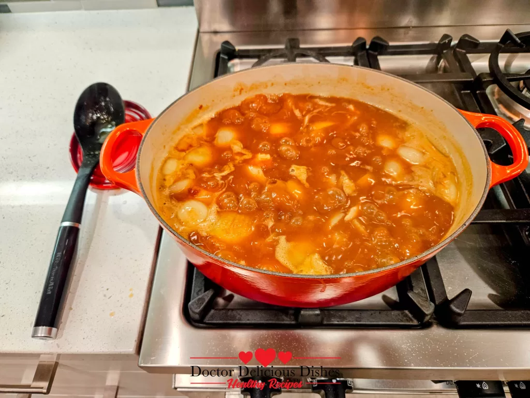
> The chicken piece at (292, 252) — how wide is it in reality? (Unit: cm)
about 3.9 cm
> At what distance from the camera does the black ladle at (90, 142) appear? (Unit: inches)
about 22.4 in
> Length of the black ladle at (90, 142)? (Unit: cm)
about 30.8 cm
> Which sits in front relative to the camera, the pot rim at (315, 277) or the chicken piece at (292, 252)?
the pot rim
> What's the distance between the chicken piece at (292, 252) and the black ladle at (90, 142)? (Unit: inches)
about 11.7 in
